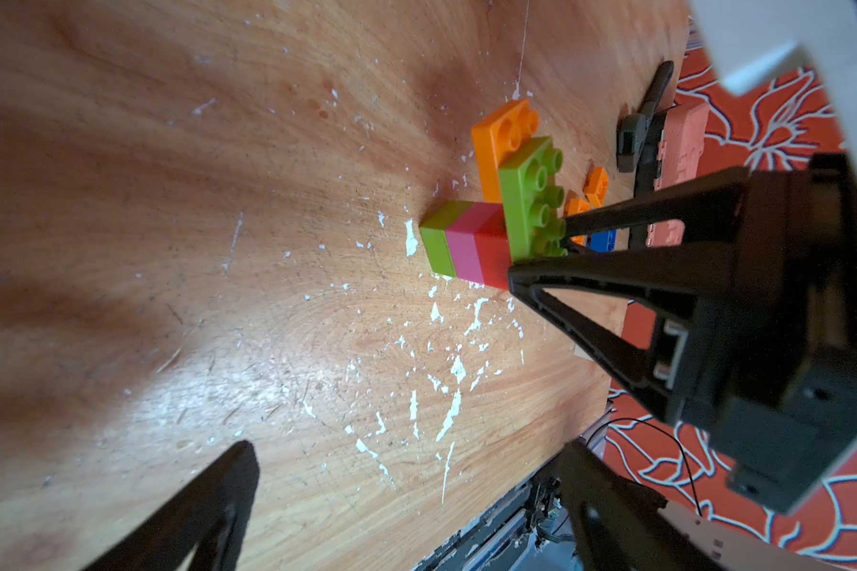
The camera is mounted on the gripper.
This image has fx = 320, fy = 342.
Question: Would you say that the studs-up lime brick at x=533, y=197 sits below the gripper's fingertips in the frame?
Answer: No.

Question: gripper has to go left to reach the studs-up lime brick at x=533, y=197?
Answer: no

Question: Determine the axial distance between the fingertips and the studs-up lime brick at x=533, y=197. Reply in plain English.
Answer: The studs-up lime brick at x=533, y=197 lies ahead of the gripper tips, along the gripper axis, by 3.2 inches.

